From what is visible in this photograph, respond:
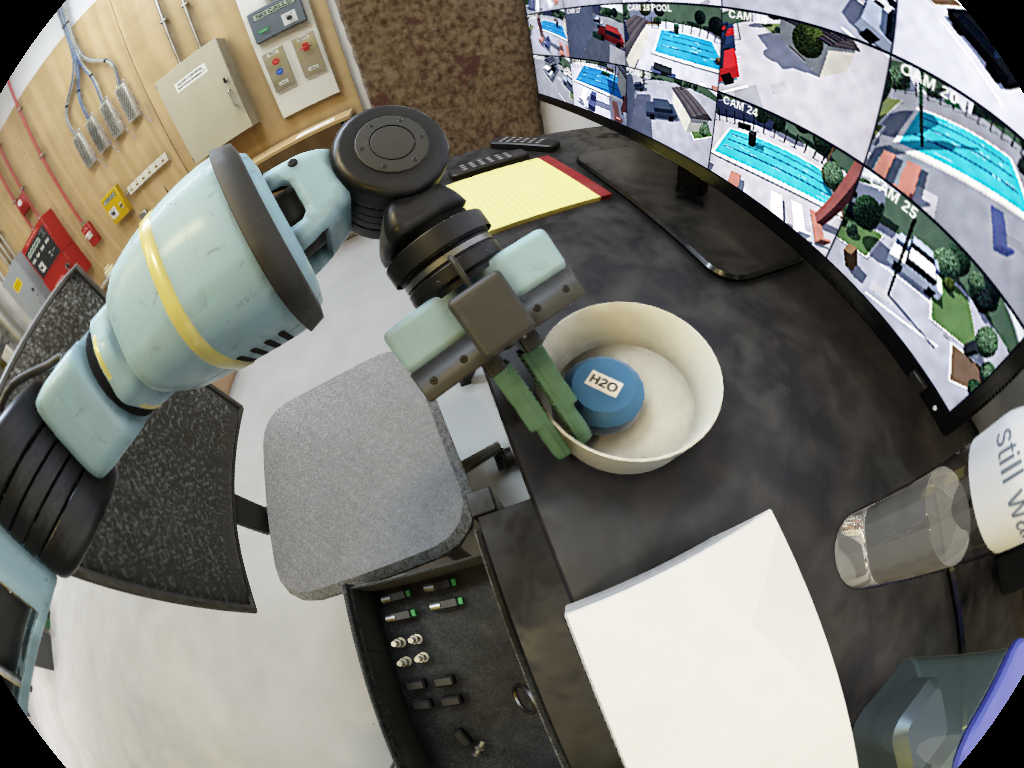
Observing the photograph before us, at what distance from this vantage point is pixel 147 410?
129 millimetres

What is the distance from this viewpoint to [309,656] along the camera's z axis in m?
0.76

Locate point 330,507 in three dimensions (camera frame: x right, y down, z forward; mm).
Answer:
(-334, 227, 567)

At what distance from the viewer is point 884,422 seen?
22.4 centimetres

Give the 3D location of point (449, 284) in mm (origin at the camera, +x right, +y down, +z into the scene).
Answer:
(-33, -53, 182)

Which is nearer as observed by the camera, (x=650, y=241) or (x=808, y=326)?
(x=808, y=326)

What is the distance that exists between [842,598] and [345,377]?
879mm

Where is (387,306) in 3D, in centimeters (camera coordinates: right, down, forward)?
(-57.4, -35.7, 154.2)

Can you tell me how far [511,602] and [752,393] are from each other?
302 mm

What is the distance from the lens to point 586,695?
0.774ft

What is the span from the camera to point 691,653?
115 millimetres

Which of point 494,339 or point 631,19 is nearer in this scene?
point 494,339

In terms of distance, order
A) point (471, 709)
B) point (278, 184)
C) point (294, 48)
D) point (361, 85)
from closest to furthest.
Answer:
1. point (278, 184)
2. point (471, 709)
3. point (294, 48)
4. point (361, 85)

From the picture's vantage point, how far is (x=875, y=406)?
23.5 cm

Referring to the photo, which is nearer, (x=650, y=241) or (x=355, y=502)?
(x=650, y=241)

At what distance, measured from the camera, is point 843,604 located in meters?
0.15

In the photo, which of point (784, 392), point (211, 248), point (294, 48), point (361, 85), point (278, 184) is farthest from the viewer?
point (361, 85)

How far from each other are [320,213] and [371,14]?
1.24 meters

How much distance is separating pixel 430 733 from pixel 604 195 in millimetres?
885

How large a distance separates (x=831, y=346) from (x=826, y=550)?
22.8 cm

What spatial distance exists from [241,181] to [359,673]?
117.4 cm

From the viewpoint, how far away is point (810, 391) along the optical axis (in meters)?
0.26

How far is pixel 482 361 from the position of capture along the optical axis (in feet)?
0.65
